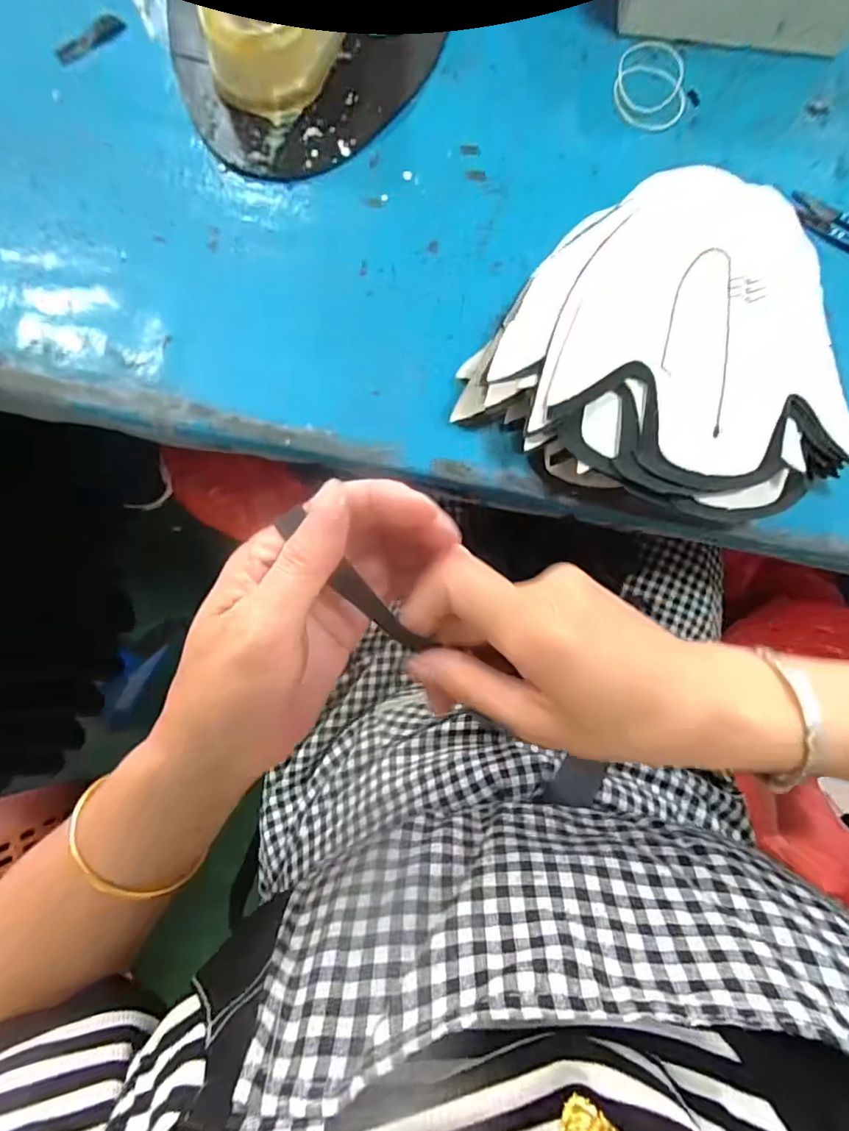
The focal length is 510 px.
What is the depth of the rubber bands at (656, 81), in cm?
38.9
